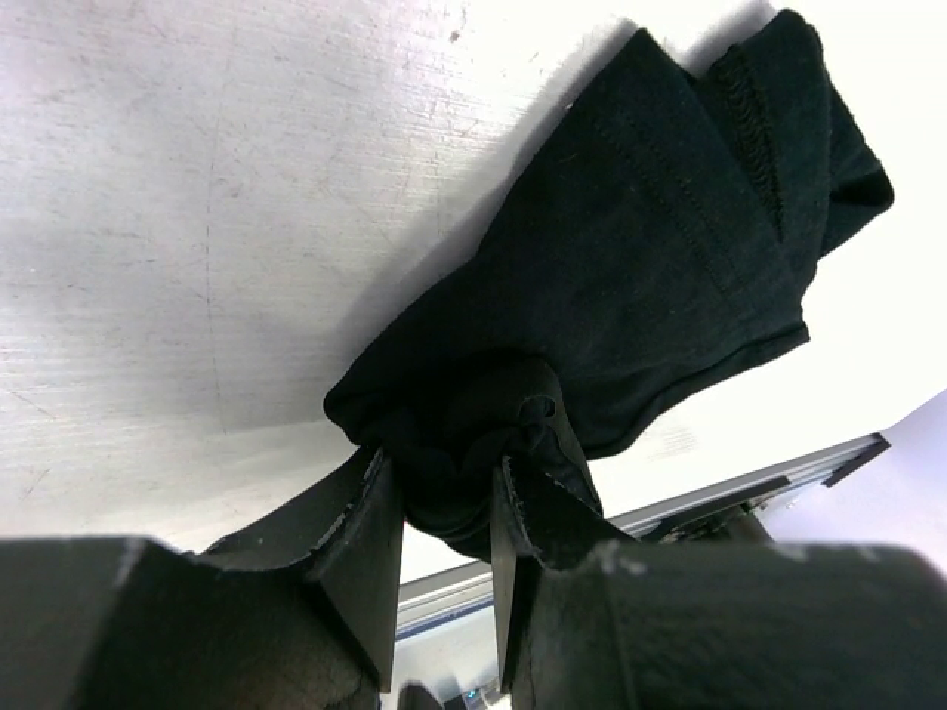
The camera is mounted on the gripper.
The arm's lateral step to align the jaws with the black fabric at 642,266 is 0.042 m to the right.
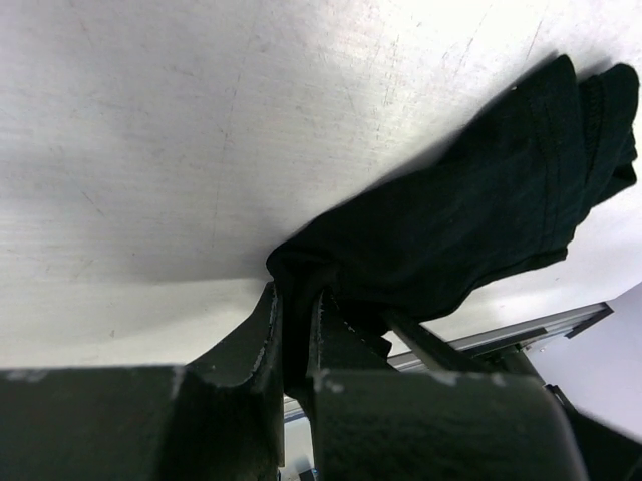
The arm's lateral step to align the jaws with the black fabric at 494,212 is 0.076 m to the right.
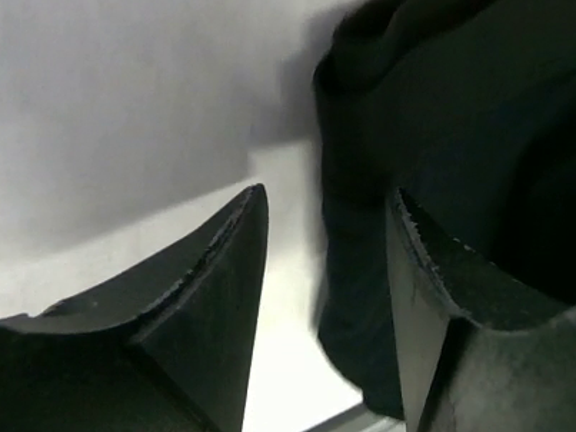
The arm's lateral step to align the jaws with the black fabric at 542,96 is 0.070 m to the right.
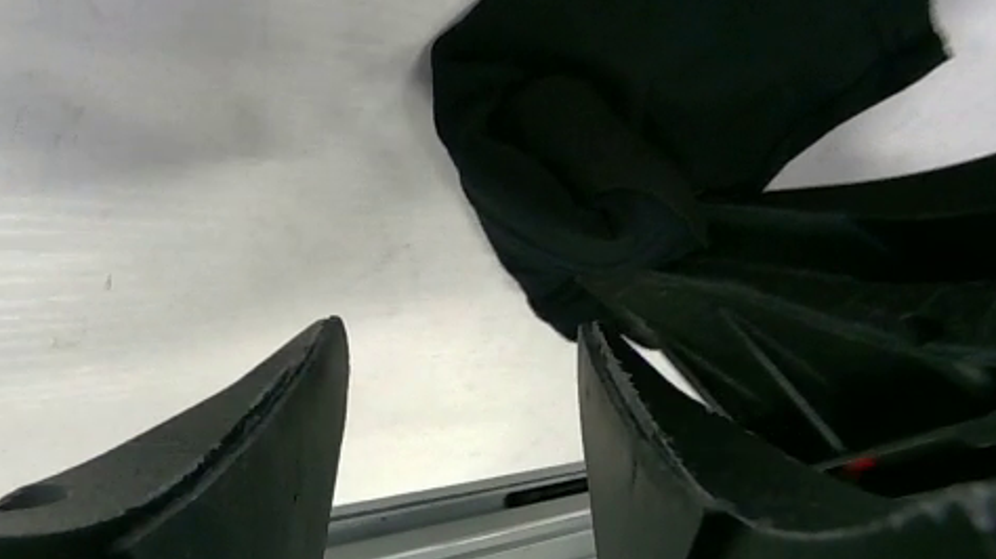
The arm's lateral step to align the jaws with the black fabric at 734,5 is 0.065 m to the right.
